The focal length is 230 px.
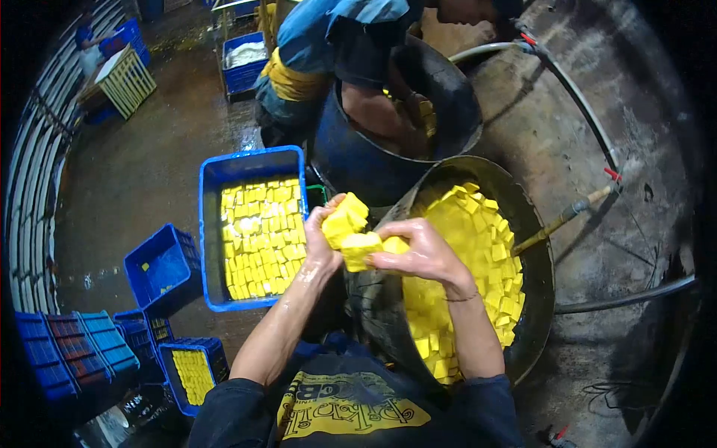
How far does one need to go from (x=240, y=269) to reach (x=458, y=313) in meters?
0.699

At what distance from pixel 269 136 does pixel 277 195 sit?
22.7 centimetres

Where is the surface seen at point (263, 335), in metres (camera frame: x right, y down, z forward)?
(-0.137, 0.160, 0.291)

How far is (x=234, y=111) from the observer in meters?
1.398

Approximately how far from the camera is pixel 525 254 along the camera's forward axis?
2.001 ft

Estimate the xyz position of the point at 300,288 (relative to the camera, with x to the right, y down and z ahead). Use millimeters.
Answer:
(-90, 97, 345)

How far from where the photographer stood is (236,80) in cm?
129.5

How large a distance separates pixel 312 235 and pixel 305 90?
459 millimetres

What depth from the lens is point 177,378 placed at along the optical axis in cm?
81.2

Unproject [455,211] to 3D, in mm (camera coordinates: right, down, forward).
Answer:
(278, -42, 614)

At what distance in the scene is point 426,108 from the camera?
0.702 meters

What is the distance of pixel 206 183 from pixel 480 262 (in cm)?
89.8

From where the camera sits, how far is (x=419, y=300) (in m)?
0.518

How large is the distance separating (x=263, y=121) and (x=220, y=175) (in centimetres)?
23.8

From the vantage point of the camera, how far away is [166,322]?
989mm

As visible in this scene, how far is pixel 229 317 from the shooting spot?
1176 millimetres

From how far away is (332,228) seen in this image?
1.191 ft
